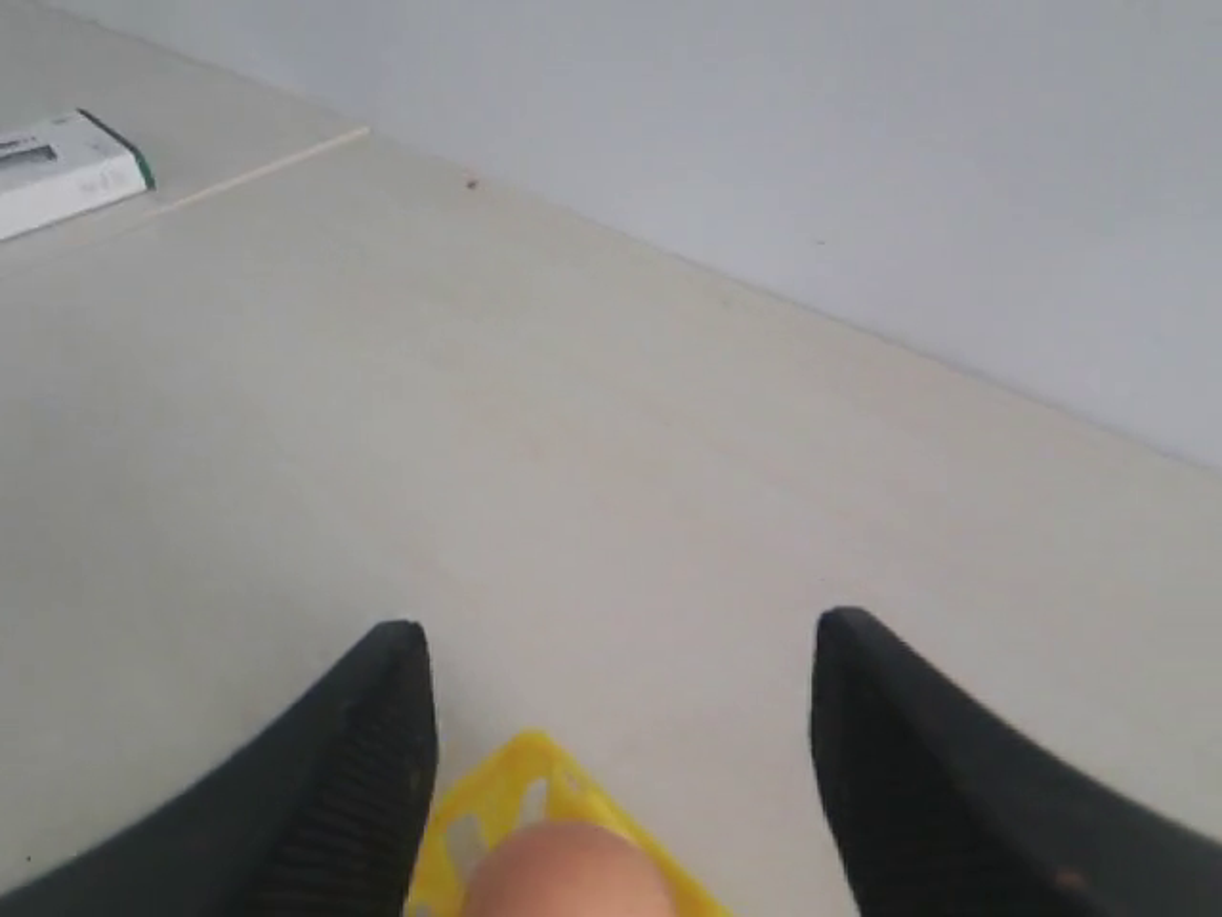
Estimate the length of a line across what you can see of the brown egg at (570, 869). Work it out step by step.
Actual size ≈ 3.6 cm
Endpoints: (478, 869), (655, 869)
Apparent size = 655 - 478 = 177 px
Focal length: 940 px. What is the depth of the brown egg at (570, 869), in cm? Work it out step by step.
Depth = focal length × actual size / apparent size = 940 × 3.6 / 177 = 19.1 cm
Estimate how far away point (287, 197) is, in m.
0.57
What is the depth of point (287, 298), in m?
0.48
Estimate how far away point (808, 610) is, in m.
0.31
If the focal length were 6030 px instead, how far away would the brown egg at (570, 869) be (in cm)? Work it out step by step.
Depth = focal length × actual size / apparent size = 6030 × 3.6 / 177 = 122.6 cm
